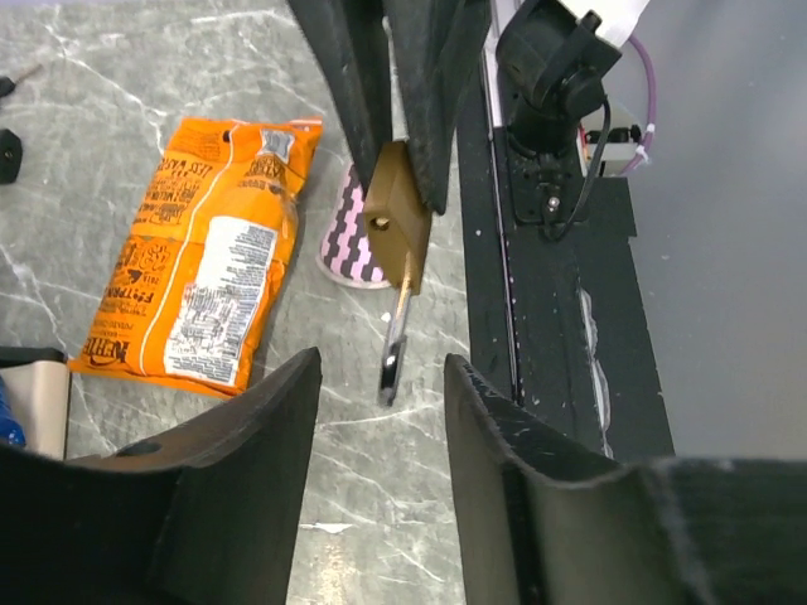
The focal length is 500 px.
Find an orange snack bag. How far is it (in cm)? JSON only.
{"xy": [206, 255], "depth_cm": 43.4}
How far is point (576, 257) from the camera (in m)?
0.454
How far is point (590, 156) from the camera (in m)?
0.492
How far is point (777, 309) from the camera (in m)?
0.431
